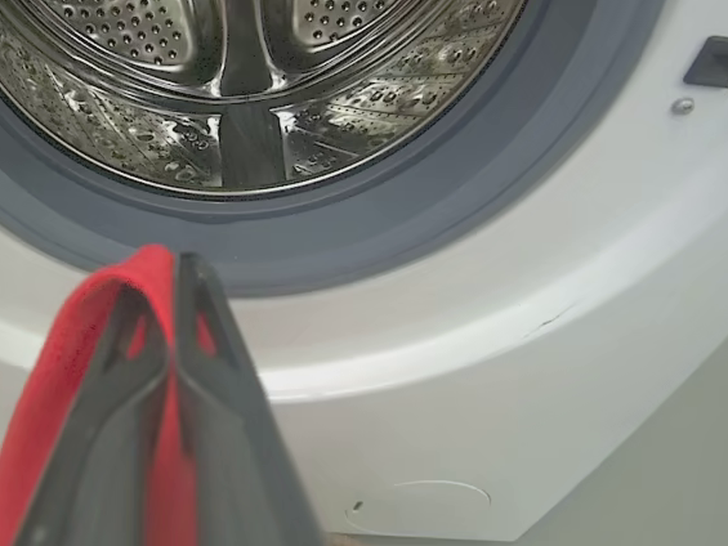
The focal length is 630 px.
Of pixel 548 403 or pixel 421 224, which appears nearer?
pixel 421 224

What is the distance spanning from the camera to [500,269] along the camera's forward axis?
39.6cm

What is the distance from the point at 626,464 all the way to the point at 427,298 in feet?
1.557

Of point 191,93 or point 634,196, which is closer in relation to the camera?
point 634,196

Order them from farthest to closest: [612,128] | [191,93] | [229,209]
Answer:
1. [191,93]
2. [229,209]
3. [612,128]

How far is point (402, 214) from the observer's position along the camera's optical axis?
0.363 meters

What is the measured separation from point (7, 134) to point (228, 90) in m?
0.421

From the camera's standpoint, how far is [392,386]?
42.7cm

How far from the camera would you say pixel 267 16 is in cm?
68.5

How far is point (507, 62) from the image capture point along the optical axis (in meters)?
0.346

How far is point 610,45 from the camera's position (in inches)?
11.75

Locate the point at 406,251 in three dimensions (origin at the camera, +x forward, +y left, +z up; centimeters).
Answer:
(36.9, -2.2, 1.2)

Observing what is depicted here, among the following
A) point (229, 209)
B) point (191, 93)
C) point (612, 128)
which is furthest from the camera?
point (191, 93)

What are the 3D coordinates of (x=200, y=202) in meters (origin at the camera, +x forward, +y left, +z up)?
(0.411, 0.106, 0.046)

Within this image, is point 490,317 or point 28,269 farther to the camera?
point 490,317

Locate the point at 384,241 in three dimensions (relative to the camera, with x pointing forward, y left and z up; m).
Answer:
(0.364, -0.011, 0.018)

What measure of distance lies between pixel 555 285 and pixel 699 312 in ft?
0.258

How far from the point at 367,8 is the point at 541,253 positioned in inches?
17.01

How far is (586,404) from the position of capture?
0.472 m

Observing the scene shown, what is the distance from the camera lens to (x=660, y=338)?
42.6 centimetres

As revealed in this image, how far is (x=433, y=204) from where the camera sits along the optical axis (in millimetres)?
356

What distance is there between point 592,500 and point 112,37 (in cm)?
69.8

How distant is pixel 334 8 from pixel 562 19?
0.444m
